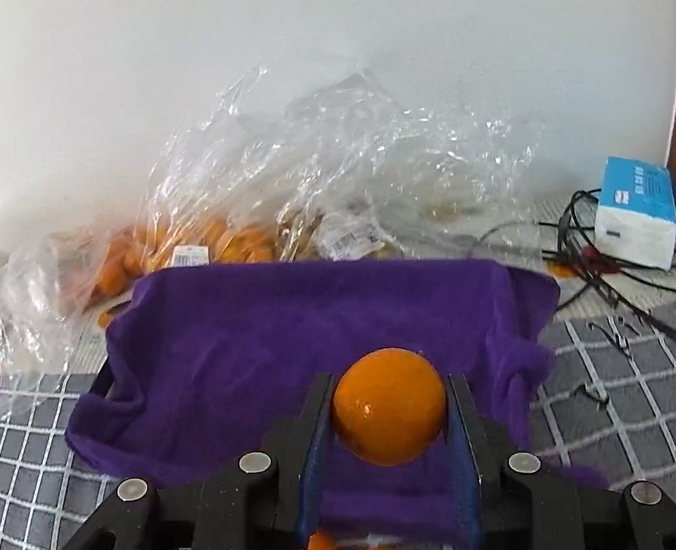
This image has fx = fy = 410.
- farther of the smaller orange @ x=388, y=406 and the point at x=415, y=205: The point at x=415, y=205.
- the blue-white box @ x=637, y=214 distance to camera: 30.8 cm.
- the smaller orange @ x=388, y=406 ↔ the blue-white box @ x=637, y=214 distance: 35.2 cm.
